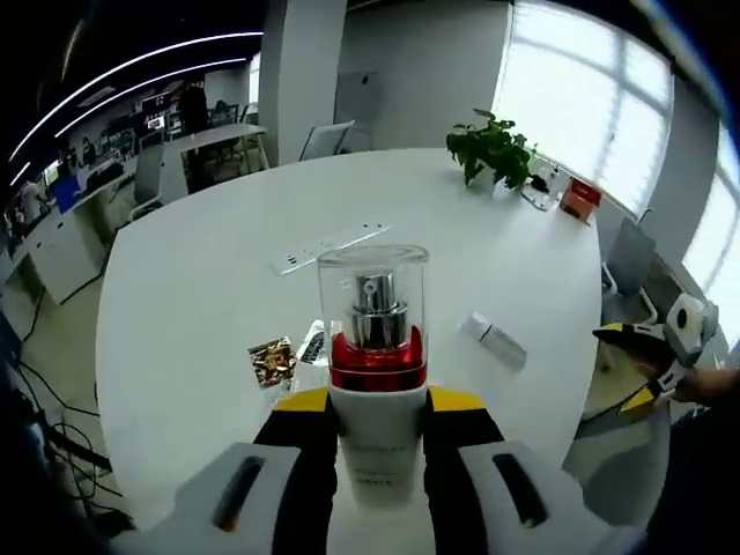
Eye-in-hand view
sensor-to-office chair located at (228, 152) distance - 2838 millimeters
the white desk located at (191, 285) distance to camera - 380 millimeters
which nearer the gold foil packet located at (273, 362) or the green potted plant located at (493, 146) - the gold foil packet
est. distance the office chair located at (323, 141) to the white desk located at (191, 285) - 961 millimeters
